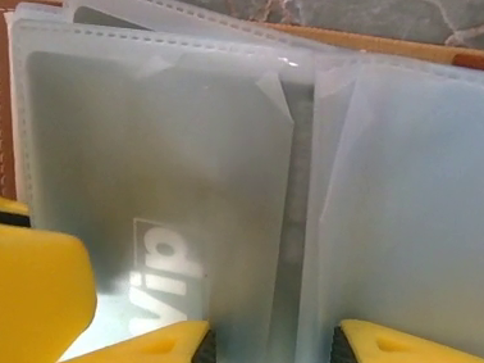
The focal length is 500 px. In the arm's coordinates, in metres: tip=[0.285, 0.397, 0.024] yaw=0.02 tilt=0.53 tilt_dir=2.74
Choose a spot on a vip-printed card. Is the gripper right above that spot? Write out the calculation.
Vip-printed card: pixel (160, 272)
Going straight down, the gripper lands at: (276, 340)
Gap right in the picture ≈ -0.020 m
Gap up in the picture ≈ 0.013 m
Picture right, in the arm's axes = (cos(yaw), sin(yaw)) = (cos(0.02), sin(0.02)) = (1.000, 0.020)
Picture up, in the arm's axes = (-sin(yaw), cos(yaw)) = (-0.020, 1.000)
Move = gap right · picture right + gap up · picture up = -0.020 · (1.000, 0.020) + 0.013 · (-0.020, 1.000) = (-0.020, 0.013) m
Goal = tip + move = (0.285, 0.397) + (-0.020, 0.013) = (0.265, 0.410) m
Length of the move = √((-0.020)² + 0.013²) = 0.024 m
Lined up (within 0.02 m)? 0.024 ≥ 0.02, so no
